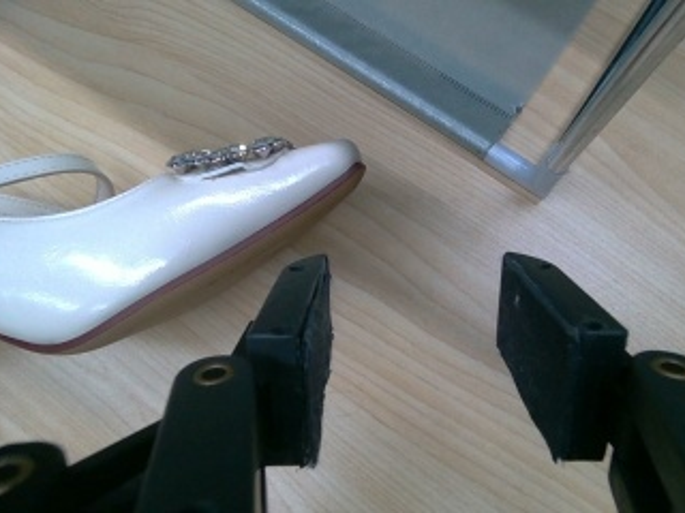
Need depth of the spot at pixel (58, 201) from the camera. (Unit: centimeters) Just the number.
23.6

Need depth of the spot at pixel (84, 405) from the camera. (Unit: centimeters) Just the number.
21.4

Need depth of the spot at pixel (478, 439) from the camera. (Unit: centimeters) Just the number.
20.1

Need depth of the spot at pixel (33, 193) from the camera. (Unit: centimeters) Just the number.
23.8

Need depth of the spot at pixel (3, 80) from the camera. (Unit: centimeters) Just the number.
25.3

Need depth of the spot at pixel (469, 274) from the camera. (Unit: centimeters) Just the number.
21.8

